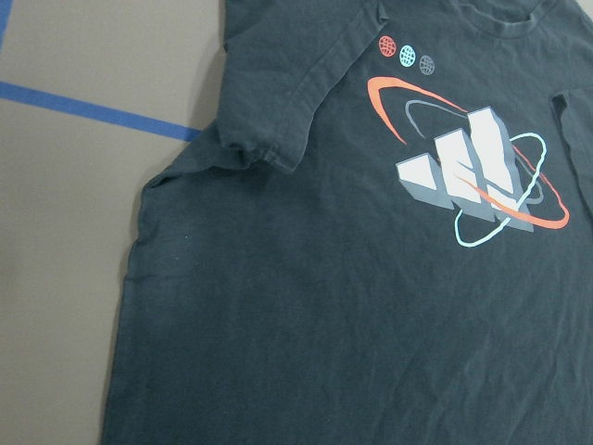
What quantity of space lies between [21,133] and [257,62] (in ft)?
0.50

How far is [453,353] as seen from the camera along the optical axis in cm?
35.3

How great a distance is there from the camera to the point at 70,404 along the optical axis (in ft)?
0.79

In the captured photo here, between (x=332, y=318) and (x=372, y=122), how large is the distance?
0.530 feet

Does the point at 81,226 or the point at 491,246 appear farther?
the point at 491,246

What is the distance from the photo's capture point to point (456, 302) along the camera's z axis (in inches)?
14.39

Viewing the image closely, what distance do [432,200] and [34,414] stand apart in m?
0.32

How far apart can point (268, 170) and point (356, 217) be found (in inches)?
3.11

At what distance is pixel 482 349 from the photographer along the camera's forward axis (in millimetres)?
371

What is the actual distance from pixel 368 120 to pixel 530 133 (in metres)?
0.20

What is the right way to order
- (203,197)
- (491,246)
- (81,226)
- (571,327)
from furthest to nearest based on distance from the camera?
(571,327) → (491,246) → (203,197) → (81,226)

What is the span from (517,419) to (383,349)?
15.5 cm

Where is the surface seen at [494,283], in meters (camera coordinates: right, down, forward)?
(0.178, 0.052, 0.388)

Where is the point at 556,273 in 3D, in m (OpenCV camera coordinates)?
(0.257, 0.048, 0.426)

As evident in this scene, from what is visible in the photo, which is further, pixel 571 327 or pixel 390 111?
pixel 571 327

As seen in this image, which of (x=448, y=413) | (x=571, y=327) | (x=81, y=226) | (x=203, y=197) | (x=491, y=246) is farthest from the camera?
(x=571, y=327)

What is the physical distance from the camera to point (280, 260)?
0.995 ft

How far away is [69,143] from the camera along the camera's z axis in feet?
0.85

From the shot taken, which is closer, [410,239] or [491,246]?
[410,239]

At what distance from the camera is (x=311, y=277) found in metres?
0.31

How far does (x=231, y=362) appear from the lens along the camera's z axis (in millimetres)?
279

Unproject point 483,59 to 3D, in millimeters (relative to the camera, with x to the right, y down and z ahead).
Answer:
(182, -161, 420)

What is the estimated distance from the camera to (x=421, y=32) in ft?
1.27
